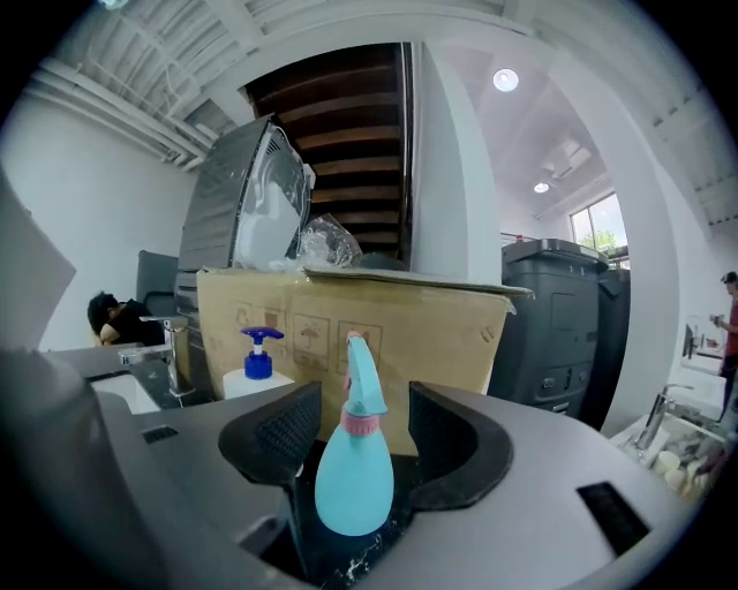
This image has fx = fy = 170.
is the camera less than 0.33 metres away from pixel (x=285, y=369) Yes.
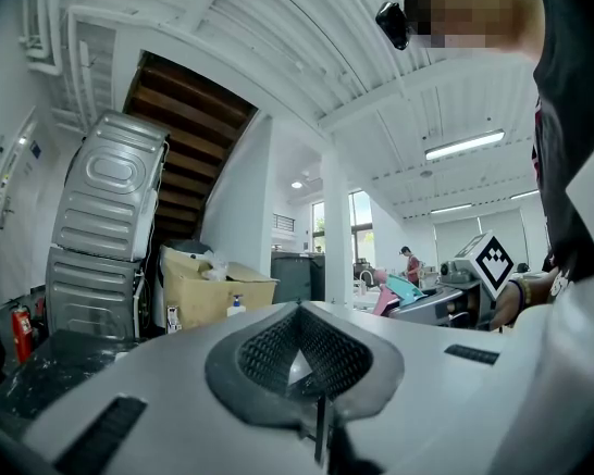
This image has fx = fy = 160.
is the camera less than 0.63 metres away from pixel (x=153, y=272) No.
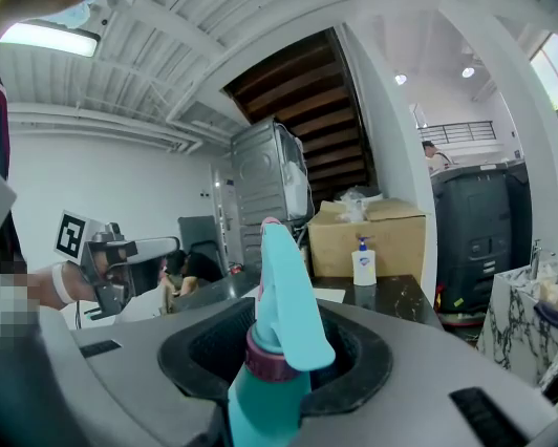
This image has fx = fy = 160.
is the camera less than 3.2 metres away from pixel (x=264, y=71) Yes.
